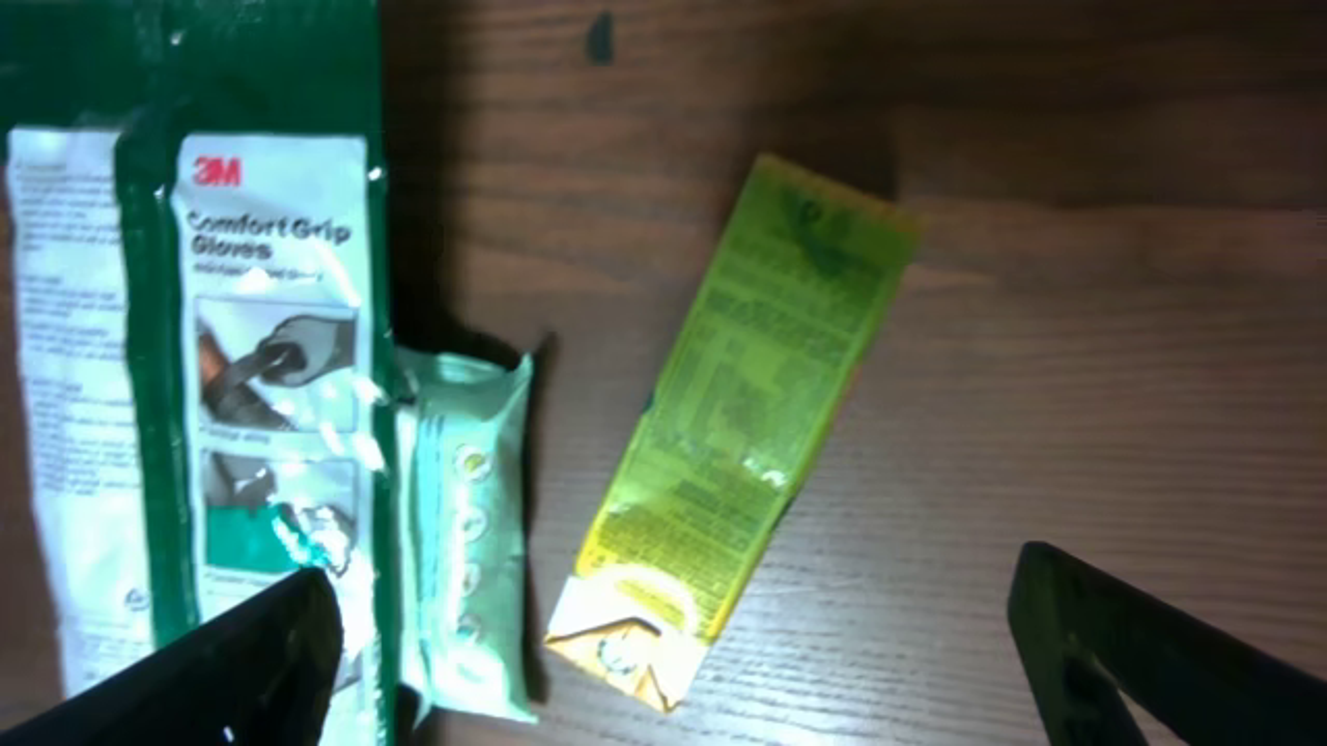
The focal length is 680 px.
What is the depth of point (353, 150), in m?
0.185
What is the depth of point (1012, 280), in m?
0.188
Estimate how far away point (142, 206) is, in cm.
20.0
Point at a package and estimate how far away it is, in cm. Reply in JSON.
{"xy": [799, 287], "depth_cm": 14.9}
